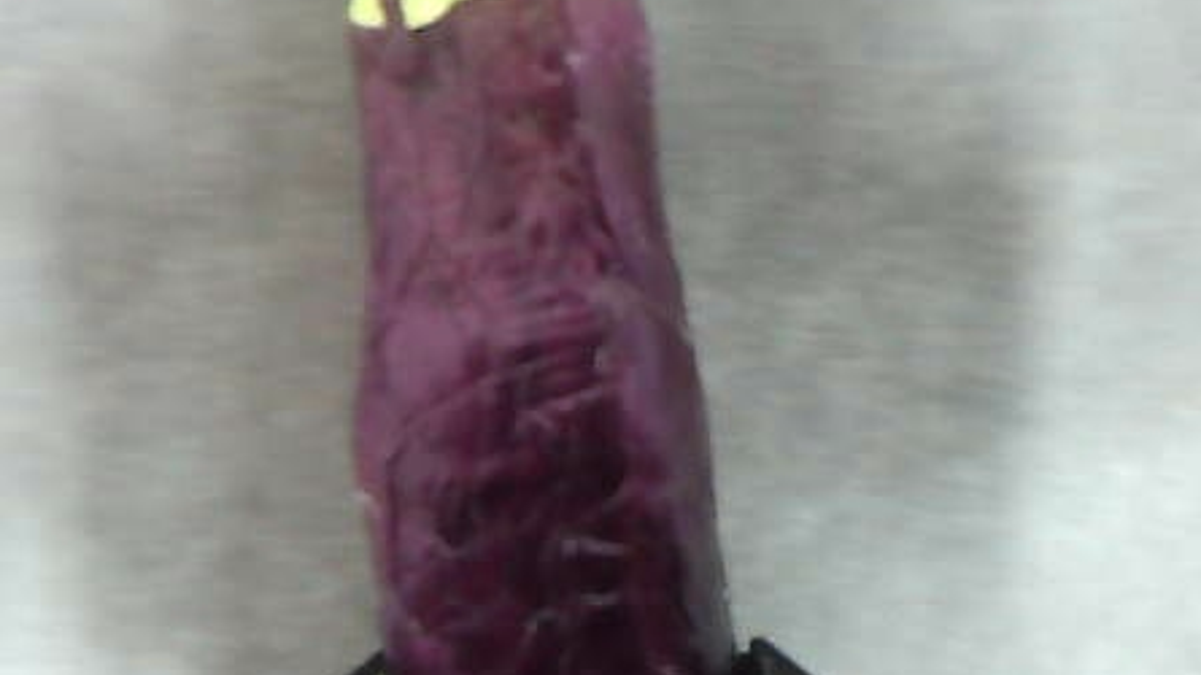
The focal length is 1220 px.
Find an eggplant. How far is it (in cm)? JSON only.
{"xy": [546, 511], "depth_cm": 10.5}
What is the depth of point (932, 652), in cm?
15.1
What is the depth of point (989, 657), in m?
0.152
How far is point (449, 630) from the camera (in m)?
0.108
